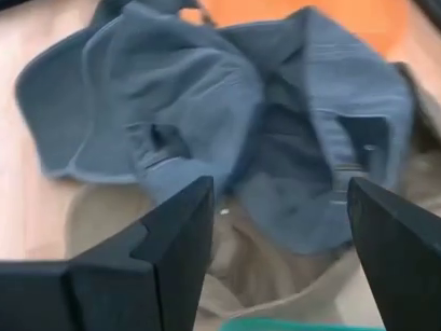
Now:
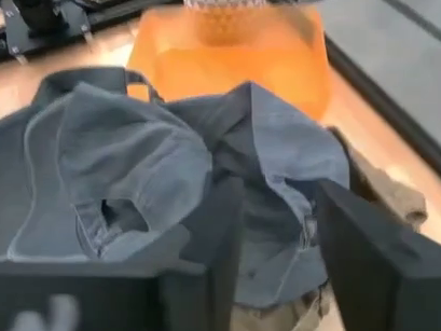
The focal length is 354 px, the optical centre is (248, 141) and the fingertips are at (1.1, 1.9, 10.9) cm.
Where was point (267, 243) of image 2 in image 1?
[312, 182]
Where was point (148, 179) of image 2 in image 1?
[195, 107]
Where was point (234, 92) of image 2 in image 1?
[291, 19]
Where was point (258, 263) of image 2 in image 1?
[301, 199]
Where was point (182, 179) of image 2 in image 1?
[229, 110]
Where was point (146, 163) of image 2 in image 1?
[194, 90]
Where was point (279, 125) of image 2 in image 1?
[337, 58]
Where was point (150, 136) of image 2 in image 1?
[199, 62]
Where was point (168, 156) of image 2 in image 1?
[217, 85]
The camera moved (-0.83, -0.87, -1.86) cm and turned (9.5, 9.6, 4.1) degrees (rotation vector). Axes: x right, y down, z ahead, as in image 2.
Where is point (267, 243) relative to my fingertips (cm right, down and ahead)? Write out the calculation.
In image 1: (312, 182)
Lens distortion: small
Corrected for the turn = (312, 182) rotated by (-9.5, -9.6, -4.1) degrees = (258, 239)
Disparity in x = 258 - 267 = -9 px, too small to triangulate
Depth by eye ≈ 32.2 cm
Right of the camera = (x - centre x) × depth / focal length = (267 - 248) × 32.2 / 354 = 1.7 cm
Down from the camera = (y - centre y) × depth / focal length = (243 - 141) × 32.2 / 354 = 9.3 cm
From the fingertips = (right, down, depth) - fingertips = (1.7, 9.3, 32.2) - (1.1, 1.9, 10.9) = (0.6, 7.4, 21.3) cm
Between the fingers? no
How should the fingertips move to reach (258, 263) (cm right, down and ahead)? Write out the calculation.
In image 1: (301, 199)
Lens distortion: small
Corrected for the turn = (301, 199) rotated by (-9.5, -9.6, -4.1) degrees = (248, 259)
Disparity in x = 248 - 258 = -10 px
Pixels from centre = 248 - 248 = 0 px
Depth = (focal length × move right - pixels from centre × move ahead) / disparity = (354 × (-0.83) - 0 × (-1.86)) / (-10) = (-293.82 - 0) / (-10) = -293.82 / (-10) = 29.4 cm
Right of the camera = (x - centre x) × depth / focal length = (258 - 248) × 29.4 / 354 = 0.8 cm
Down from the camera = (y - centre y) × depth / focal length = (263 - 141) × 29.4 / 354 = 10.1 cm
From the fingertips = (right, down, depth) - fingertips = (0.8, 10.1, 29.4) - (1.1, 1.9, 10.9) = (-0.3, 8.2, 18.5) cm
Between the fingers? no
